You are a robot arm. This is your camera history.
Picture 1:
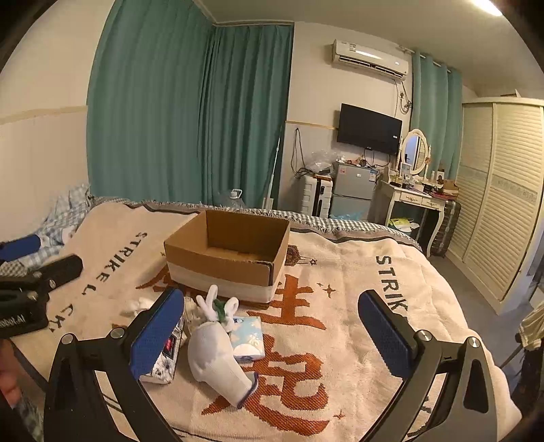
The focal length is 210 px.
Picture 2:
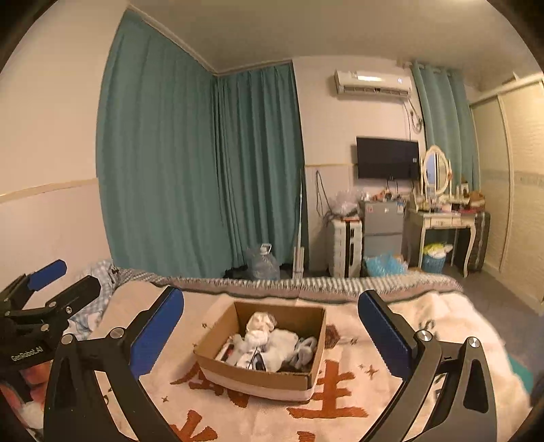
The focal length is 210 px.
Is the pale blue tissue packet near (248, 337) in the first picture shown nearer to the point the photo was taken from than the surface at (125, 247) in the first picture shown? yes
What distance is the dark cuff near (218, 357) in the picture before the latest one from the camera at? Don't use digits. twenty-two centimetres
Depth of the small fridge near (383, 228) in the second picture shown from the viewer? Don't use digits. one hundred sixty-nine centimetres
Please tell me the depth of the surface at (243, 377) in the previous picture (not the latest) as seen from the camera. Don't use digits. twenty centimetres
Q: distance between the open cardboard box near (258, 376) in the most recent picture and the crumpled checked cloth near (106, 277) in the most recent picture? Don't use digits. seventy-four centimetres
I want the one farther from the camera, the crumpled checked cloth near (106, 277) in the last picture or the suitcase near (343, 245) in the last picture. the suitcase
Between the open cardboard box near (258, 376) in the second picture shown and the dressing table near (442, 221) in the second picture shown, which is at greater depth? the dressing table
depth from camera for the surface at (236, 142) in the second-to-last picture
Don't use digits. two hundred seventeen centimetres
